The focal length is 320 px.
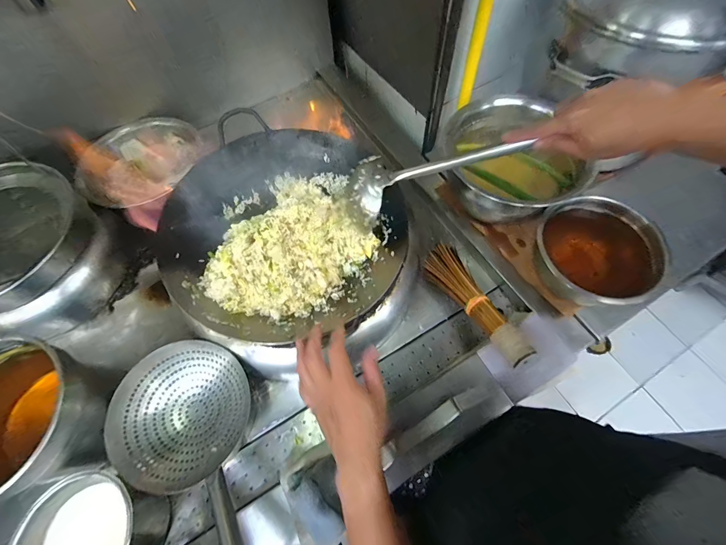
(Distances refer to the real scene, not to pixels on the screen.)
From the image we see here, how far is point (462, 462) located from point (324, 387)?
0.30m

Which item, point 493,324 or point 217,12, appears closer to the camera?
point 493,324

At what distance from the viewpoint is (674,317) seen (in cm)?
149.4

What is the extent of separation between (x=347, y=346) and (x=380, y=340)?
7.2 cm

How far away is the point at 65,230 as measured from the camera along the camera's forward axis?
2.226ft

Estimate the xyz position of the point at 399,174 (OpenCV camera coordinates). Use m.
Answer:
(0.063, -0.167, 0.553)

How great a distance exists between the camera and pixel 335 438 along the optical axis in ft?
1.21

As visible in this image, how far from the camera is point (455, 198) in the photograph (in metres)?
0.77

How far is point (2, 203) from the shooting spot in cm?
67.6

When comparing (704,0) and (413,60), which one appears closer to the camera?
(704,0)

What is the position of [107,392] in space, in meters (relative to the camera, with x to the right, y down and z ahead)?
(-0.462, 0.217, 0.587)

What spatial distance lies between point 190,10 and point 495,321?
3.707 ft

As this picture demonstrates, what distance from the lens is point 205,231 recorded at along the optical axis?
651mm

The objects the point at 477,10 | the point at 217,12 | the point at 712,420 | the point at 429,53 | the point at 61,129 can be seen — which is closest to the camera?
the point at 477,10

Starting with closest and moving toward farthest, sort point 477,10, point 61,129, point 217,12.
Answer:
point 477,10, point 61,129, point 217,12

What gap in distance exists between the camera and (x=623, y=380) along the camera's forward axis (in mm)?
1403

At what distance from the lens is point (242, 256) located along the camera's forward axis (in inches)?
23.73

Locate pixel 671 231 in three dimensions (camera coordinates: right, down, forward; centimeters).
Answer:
(129.3, -17.1, 136.1)

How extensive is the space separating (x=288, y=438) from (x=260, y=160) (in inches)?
22.60

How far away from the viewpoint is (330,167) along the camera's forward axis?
0.72m

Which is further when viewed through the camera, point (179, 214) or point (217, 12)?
point (217, 12)

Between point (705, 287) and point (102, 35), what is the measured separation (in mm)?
2340

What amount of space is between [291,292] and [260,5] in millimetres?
891
